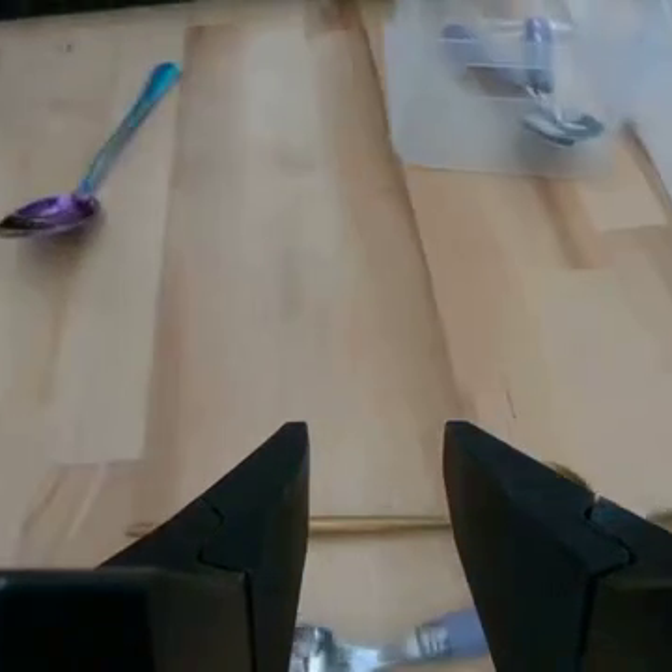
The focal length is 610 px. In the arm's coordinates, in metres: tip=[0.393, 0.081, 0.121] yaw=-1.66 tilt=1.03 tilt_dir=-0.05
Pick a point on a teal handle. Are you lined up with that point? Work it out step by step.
Teal handle: at (165, 75)
Spot straight below the gripper: (378, 625)
Offset right in the picture: about -0.136 m
Offset up in the picture: about 0.361 m
Picture right, in the arm's axes = (cos(yaw), sin(yaw)) = (cos(-1.66), sin(-1.66)) = (-0.089, -0.996)
Picture up, in the arm's axes = (-sin(yaw), cos(yaw)) = (0.996, -0.089)
Move = offset right * picture right + offset up * picture up = -0.136 * (-0.089, -0.996) + 0.361 * (0.996, -0.089) = (0.372, 0.103) m
Goal = tip + move = (0.393, 0.081) + (0.372, 0.103) = (0.765, 0.184) m
Distance to move = sqrt(0.372^2 + 0.103^2) = 0.386 m
Lined up (within 0.02 m)? 0.386 >= 0.02, so no
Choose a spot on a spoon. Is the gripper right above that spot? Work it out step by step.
Spoon: at (60, 213)
Spot straight below the gripper: (378, 625)
Offset right in the picture: about -0.163 m
Offset up in the picture: about 0.201 m
Picture right, in the arm's axes = (cos(yaw), sin(yaw)) = (cos(-1.66), sin(-1.66)) = (-0.089, -0.996)
Picture up, in the arm's axes = (-sin(yaw), cos(yaw)) = (0.996, -0.089)
Move = offset right * picture right + offset up * picture up = -0.163 * (-0.089, -0.996) + 0.201 * (0.996, -0.089) = (0.215, 0.144) m
Goal = tip + move = (0.393, 0.081) + (0.215, 0.144) = (0.608, 0.225) m
Distance to move = sqrt(0.215^2 + 0.144^2) = 0.259 m
Lined up (within 0.02 m)? 0.259 >= 0.02, so no
